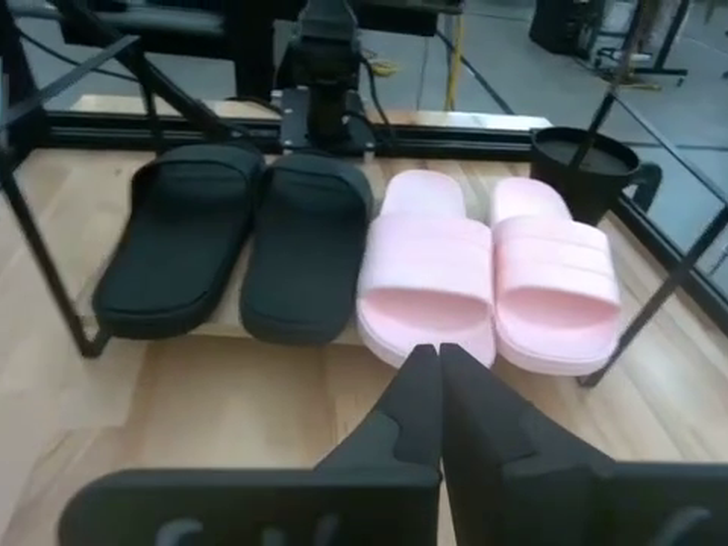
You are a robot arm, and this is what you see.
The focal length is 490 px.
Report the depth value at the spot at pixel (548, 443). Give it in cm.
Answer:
6.2 cm.
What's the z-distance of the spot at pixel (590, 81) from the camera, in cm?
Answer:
397.8 cm.
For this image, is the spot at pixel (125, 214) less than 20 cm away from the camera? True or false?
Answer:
False.
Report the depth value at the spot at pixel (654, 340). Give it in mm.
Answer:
444 mm.
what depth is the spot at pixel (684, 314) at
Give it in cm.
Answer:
47.4 cm.
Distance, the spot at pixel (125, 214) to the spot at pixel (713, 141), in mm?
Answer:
3947 mm.
